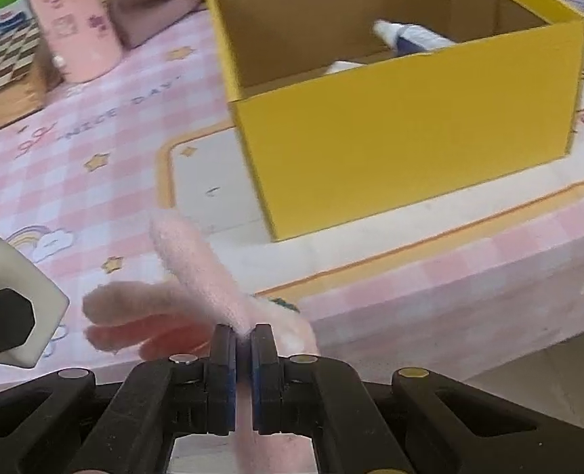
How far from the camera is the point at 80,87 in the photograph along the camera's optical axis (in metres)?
0.593

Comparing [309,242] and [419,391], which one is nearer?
[419,391]

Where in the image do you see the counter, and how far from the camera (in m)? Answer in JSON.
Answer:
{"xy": [492, 267], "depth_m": 0.310}

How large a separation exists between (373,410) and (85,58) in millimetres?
621

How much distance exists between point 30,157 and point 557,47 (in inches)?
20.24

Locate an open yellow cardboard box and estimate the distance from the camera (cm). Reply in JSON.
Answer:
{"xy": [404, 145], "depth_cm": 31.3}

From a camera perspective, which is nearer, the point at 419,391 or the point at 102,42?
the point at 419,391

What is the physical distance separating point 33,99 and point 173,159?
0.265 meters

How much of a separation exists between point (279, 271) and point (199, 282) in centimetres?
19.2

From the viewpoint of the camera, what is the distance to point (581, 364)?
3.238 feet

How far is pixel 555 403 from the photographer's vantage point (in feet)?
3.119

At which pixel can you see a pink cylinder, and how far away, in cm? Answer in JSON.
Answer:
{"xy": [72, 19], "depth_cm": 53.5}

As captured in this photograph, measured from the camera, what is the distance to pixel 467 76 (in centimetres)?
28.3

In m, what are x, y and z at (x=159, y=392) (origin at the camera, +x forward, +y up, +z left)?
(0.085, -0.028, 0.023)

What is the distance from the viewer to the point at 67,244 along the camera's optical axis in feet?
1.302

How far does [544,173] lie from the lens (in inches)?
13.85

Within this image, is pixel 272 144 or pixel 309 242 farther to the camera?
pixel 309 242

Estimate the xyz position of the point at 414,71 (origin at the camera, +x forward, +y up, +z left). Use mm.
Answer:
(274, 94, -72)

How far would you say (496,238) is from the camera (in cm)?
32.4

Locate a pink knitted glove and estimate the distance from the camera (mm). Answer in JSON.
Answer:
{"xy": [188, 300], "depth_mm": 151}

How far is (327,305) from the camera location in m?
0.315
